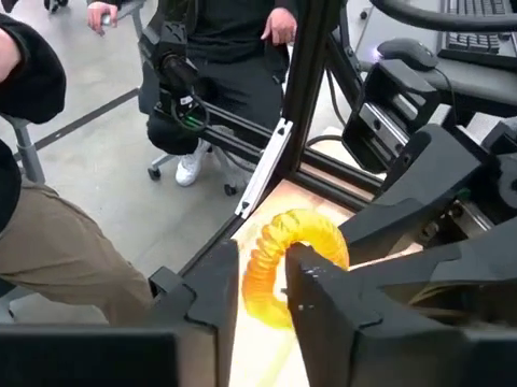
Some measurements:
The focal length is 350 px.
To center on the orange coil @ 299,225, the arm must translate right.
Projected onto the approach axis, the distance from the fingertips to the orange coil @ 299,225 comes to 0.7 centimeters.
